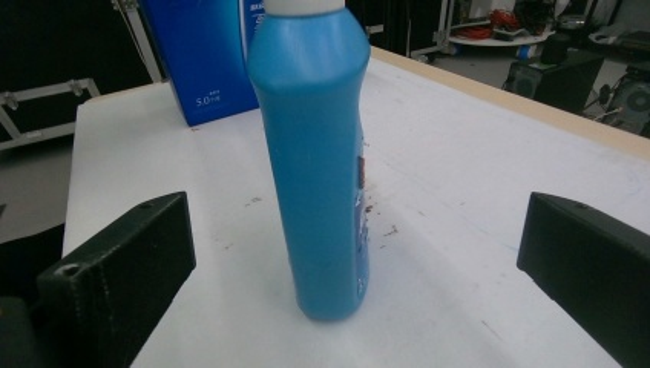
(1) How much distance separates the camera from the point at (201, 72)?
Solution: around 0.416 m
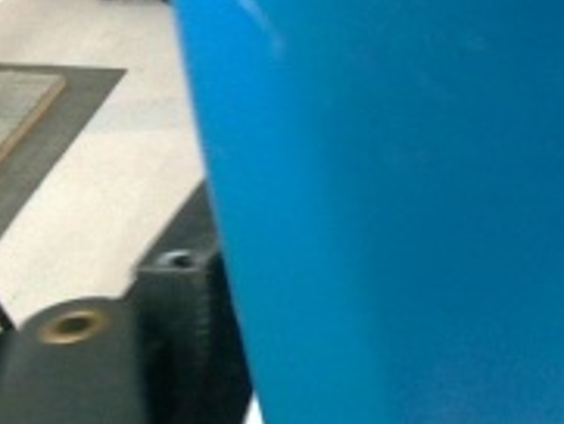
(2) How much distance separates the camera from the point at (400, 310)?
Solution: around 0.049 m
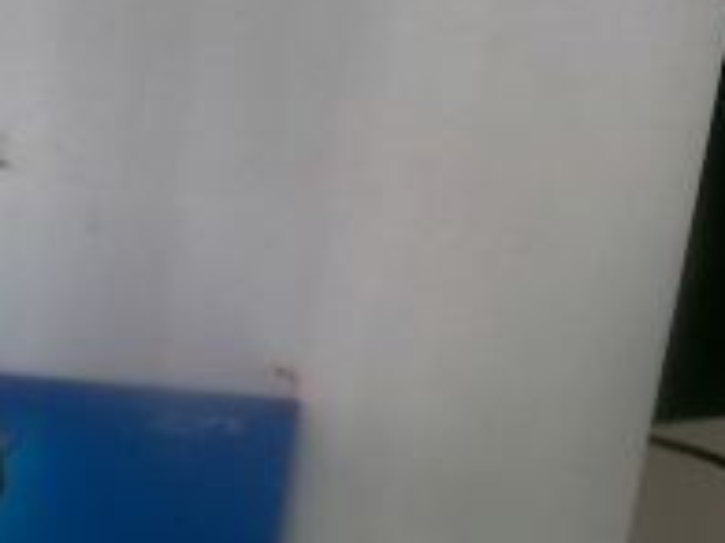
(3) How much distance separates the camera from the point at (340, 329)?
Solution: around 0.309 m
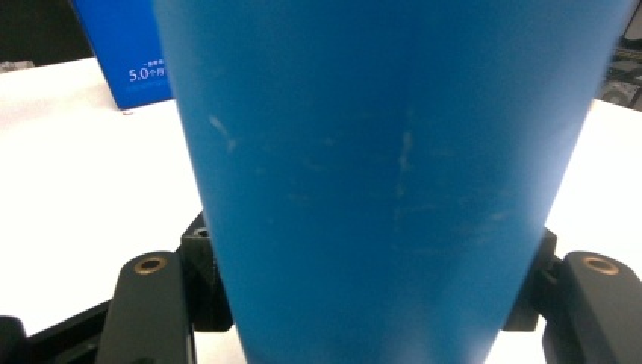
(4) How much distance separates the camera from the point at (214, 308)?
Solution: around 0.079 m
